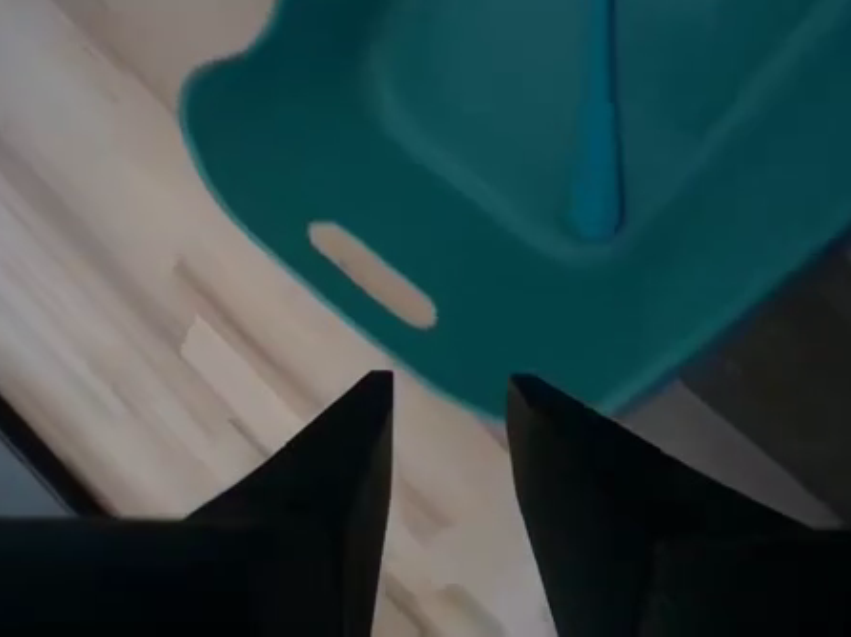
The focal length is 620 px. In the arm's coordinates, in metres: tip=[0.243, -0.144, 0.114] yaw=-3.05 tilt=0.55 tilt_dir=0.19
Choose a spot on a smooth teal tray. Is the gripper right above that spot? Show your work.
Smooth teal tray: at (813, 63)
Where the gripper would land: (629, 236)
Offset right in the picture: about 0.041 m
Offset up in the picture: about 0.054 m
Picture right, in the arm's axes = (cos(yaw), sin(yaw)) = (cos(-3.05), sin(-3.05)) = (-0.996, -0.091)
Picture up, in the arm's axes = (-sin(yaw), cos(yaw)) = (0.091, -0.996)
Move = offset right * picture right + offset up * picture up = 0.041 * (-0.996, -0.091) + 0.054 * (0.091, -0.996) = (-0.036, -0.058) m
New position = tip + move = (0.243, -0.144) + (-0.036, -0.058) = (0.207, -0.202) m
Length of the move = sqrt((-0.036)^2 + (-0.058)^2) = 0.068 m
Lined up (within 0.02 m)? 0.068 >= 0.02, so no
